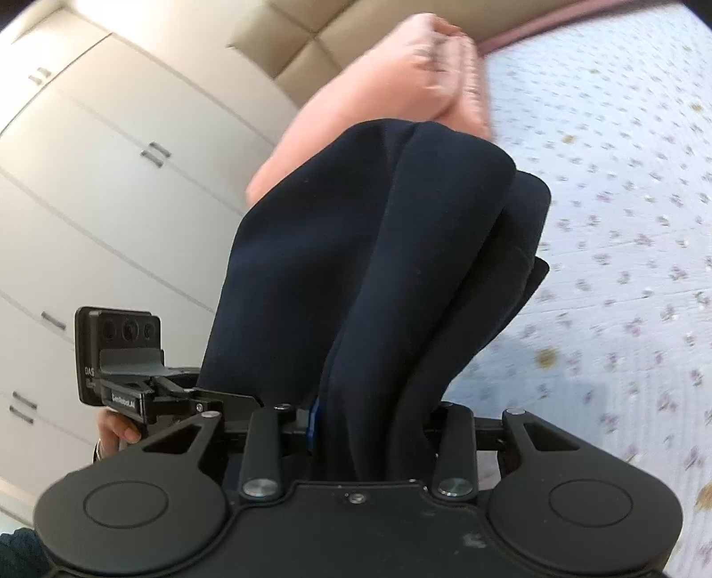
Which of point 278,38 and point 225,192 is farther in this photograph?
point 225,192

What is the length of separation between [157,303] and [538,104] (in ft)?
4.590

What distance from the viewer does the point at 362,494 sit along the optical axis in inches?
2.10

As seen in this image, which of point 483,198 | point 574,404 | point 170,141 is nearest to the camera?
point 483,198

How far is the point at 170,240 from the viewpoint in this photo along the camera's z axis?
1.242m

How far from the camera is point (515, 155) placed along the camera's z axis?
0.401 m

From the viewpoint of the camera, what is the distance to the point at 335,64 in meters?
0.925

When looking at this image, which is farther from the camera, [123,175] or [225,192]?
[225,192]

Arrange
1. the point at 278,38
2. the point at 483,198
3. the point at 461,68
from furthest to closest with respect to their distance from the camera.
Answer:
1. the point at 278,38
2. the point at 461,68
3. the point at 483,198

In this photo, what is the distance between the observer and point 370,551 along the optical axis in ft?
0.126

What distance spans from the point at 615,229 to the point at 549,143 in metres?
0.189

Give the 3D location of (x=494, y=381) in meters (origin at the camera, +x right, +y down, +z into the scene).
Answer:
(0.123, 0.082, 0.266)

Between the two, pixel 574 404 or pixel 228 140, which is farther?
pixel 228 140

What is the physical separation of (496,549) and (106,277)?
1438 millimetres

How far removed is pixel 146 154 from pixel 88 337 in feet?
4.631

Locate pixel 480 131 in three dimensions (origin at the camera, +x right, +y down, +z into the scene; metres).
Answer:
(0.200, -0.259, 0.462)

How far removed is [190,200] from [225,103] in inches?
25.24

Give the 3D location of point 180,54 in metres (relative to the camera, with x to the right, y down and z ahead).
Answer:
(-0.906, -1.226, 1.183)

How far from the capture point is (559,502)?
0.141ft

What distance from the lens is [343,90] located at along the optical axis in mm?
541

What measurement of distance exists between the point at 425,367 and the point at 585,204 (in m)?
0.313

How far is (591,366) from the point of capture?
0.205m

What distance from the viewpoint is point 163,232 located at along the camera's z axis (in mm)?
1223
